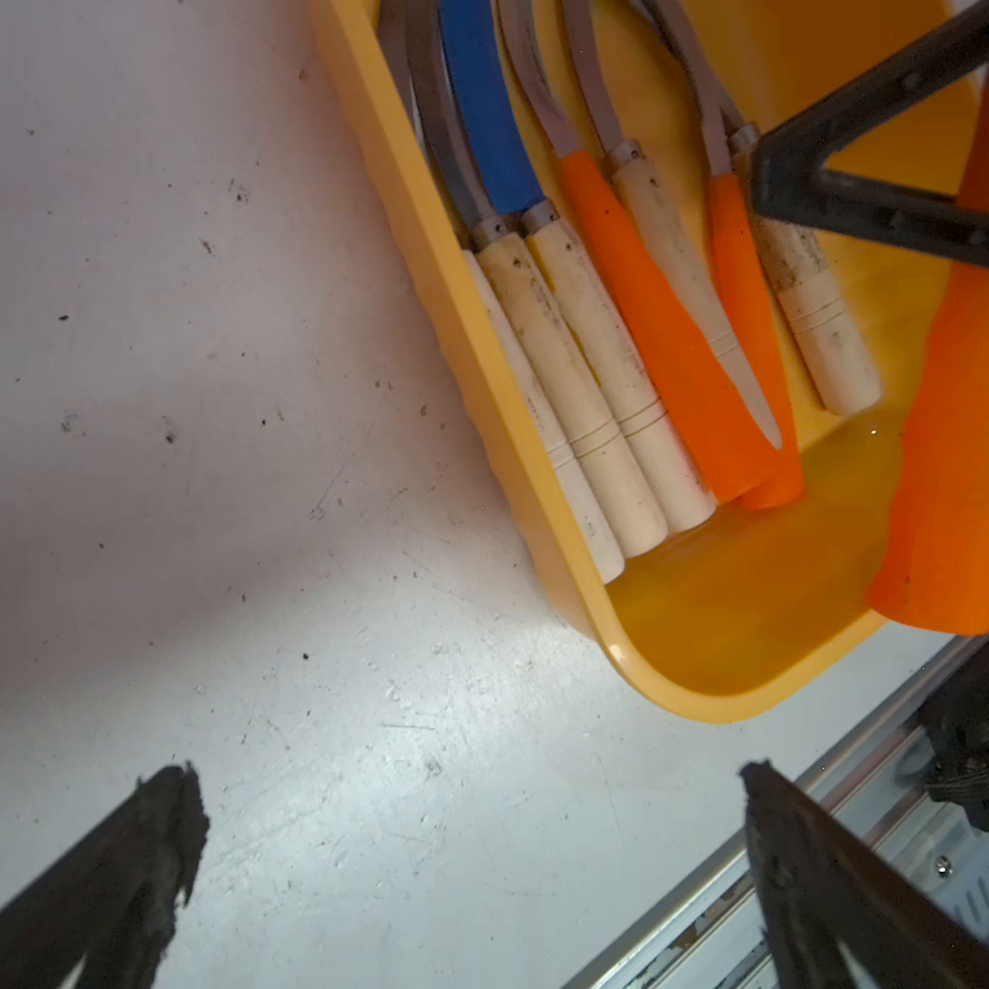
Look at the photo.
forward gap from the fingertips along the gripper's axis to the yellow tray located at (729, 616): 10.4 centimeters.
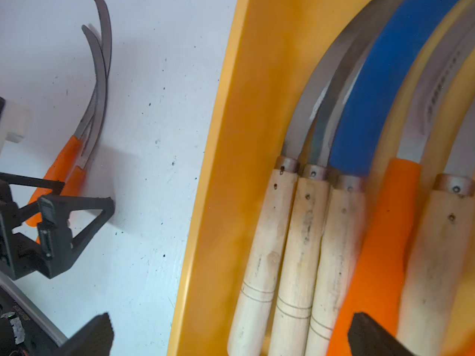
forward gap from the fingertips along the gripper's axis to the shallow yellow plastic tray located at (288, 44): 13.2 centimeters.
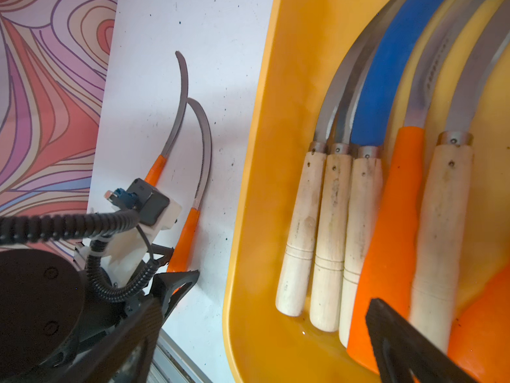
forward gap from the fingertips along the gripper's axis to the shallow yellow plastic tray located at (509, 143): 7.0 centimeters.
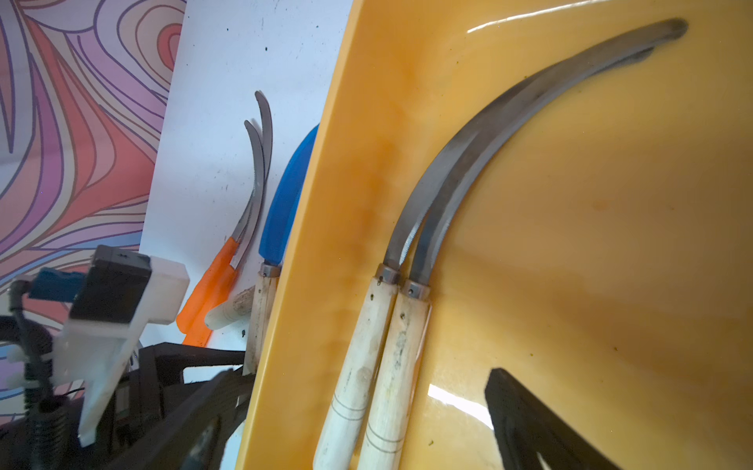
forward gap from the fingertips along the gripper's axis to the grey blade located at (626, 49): 7.4 centimeters.
